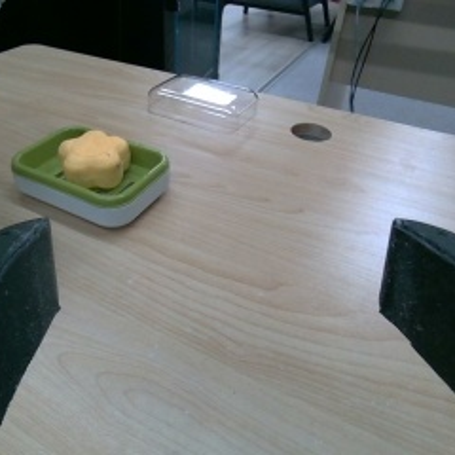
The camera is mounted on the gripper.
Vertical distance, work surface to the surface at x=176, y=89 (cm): 2.5
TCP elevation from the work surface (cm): 15.6
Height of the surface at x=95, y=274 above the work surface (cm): 0.0
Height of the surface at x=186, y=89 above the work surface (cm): 2.5
